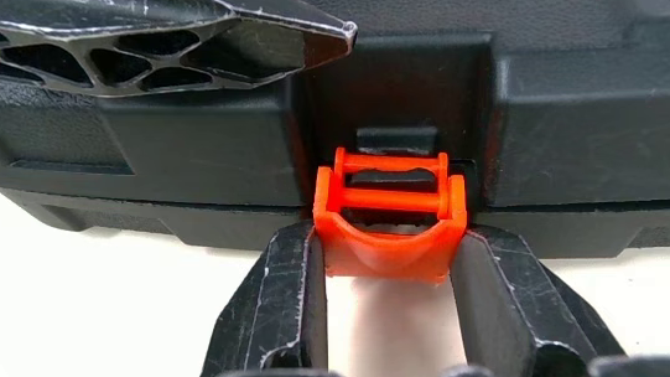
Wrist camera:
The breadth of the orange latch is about one inch.
